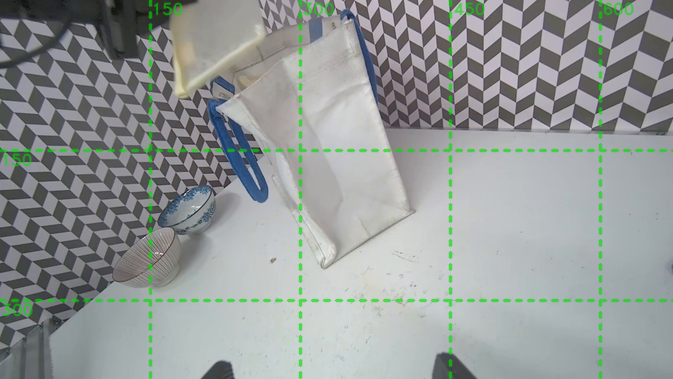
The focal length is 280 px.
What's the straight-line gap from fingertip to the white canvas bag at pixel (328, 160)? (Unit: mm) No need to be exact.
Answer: Approx. 257 mm.
